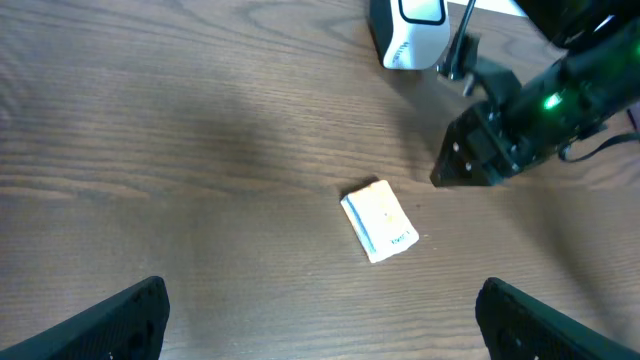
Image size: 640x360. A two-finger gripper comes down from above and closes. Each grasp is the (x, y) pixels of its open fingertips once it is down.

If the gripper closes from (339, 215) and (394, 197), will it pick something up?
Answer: Yes

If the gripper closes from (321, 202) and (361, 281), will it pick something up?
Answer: No

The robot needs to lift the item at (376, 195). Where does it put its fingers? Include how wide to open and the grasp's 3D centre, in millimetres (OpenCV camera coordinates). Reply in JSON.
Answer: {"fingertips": [[341, 238], [405, 204]], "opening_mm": 90, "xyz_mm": [57, 43, 354]}

